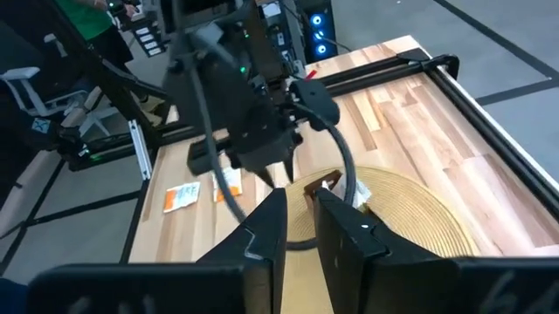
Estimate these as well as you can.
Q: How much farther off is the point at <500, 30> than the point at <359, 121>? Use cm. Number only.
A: 140.9
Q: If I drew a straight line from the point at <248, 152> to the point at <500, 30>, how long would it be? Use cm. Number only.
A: 260.1
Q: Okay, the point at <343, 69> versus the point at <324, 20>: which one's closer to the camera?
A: point at <343, 69>
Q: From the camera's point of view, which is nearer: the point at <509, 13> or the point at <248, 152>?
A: point at <248, 152>
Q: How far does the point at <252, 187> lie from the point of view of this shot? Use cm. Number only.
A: 60.4
